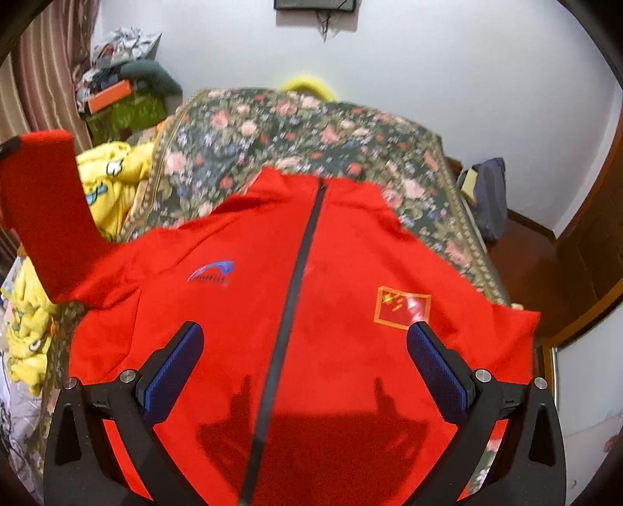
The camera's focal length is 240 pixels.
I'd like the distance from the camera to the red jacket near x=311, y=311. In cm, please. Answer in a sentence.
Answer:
The distance between the camera and the red jacket near x=311, y=311 comes out to 21.4 cm.
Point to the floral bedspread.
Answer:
x=296, y=128
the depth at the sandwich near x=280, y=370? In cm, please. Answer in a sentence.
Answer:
I can't answer that: there isn't a sandwich in the photo.
